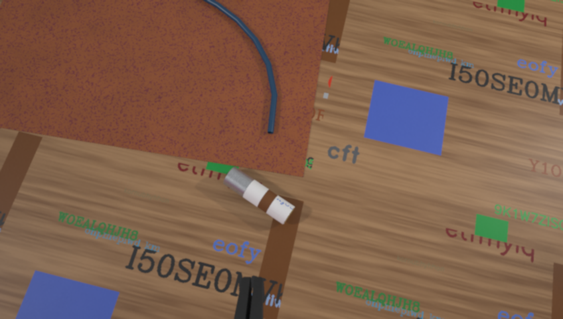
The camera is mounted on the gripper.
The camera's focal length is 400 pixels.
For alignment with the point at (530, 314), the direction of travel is right.
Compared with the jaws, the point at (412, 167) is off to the right.
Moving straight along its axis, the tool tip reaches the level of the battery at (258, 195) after 5.6 inches.
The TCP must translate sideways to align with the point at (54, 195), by 5.9 inches left.
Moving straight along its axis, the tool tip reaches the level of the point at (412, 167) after 6.8 inches.
